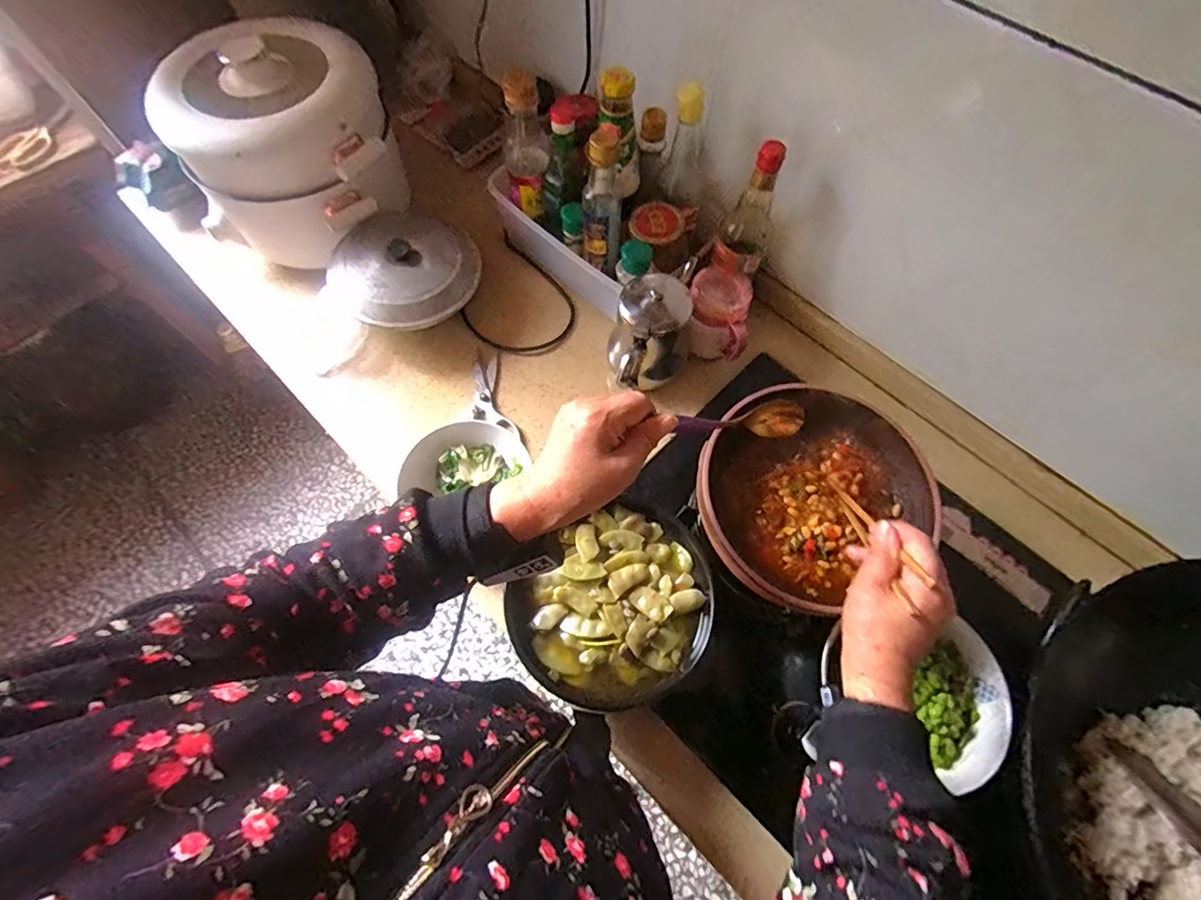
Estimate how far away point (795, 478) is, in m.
0.495
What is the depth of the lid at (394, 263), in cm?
71.5
